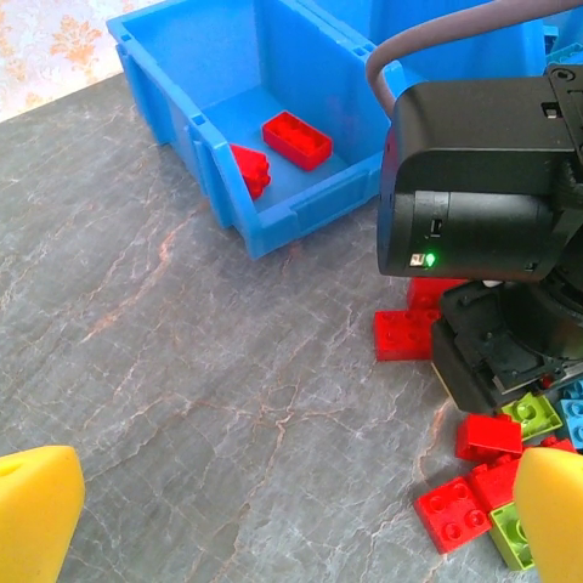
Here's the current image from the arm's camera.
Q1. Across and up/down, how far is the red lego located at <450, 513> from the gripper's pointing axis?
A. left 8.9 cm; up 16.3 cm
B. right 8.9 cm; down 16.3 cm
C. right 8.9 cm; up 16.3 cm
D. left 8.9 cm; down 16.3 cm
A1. B

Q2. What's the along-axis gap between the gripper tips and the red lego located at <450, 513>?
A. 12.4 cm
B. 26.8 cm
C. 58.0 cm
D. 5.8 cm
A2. A

